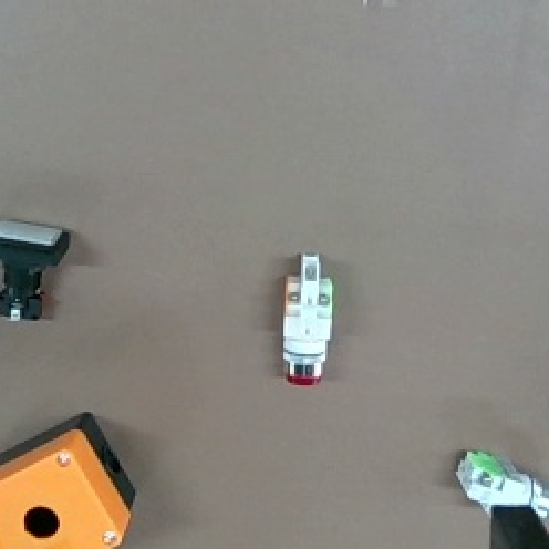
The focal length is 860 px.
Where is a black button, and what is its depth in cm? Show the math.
Position in the image: (21, 264)
Opposite edges: (15, 320), (26, 223)
Apparent span = √((26 - 15)² + (320 - 223)²) = 98 px
Physical span ≈ 6.4 cm
Depth = focal length · physical span / apparent span = 860 · 6.4 / 98 = 56.2 cm
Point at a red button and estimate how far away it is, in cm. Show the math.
Position in the image: (306, 324)
Opposite edges: (307, 253), (307, 384)
Apparent span = 384 - 253 = 131 px
Physical span ≈ 8.6 cm
Depth = focal length · physical span / apparent span = 860 · 8.6 / 131 = 56.5 cm
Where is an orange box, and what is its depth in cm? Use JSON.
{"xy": [47, 501], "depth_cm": 52.4}
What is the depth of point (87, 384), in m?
0.580
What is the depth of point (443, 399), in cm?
59.0
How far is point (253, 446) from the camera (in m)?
0.591
